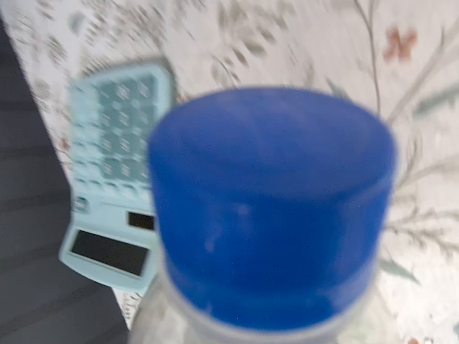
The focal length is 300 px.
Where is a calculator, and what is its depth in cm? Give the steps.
Location: (122, 100)
Opposite edges: (104, 283), (124, 65)
Span in the image = sqrt((124 - 104)**2 + (283 - 65)**2) = 219 px
Physical span ~ 14.7 cm
Distance = focal length * physical span / span in the image = 300 * 14.7 / 219 = 20.1 cm
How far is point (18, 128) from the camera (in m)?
0.36
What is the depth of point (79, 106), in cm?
24.1
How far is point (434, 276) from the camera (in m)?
0.14
